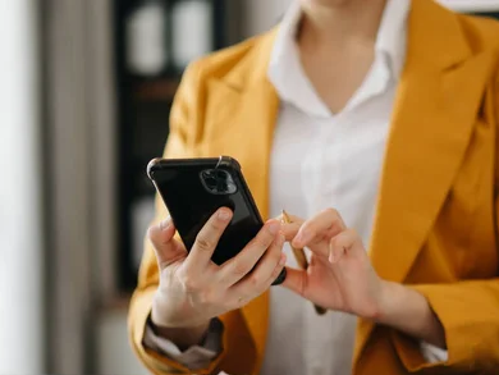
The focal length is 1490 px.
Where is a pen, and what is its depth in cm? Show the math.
Location: (301, 259)
Opposite edges: (282, 210), (321, 314)
Span in the image = √((321 - 282)² + (314 - 210)²) = 111 px
Physical span ≈ 11.5 cm
Depth = focal length × physical span / span in the image = 1490 × 11.5 / 111 = 154.4 cm
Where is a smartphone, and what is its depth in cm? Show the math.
Location: (207, 197)
Opposite edges: (152, 159), (284, 269)
Span in the image = √((284 - 152)² + (269 - 159)²) = 172 px
Physical span ≈ 15.5 cm
Depth = focal length × physical span / span in the image = 1490 × 15.5 / 172 = 134.3 cm
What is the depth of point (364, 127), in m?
1.81
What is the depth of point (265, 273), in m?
1.44
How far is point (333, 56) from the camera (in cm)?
190.3
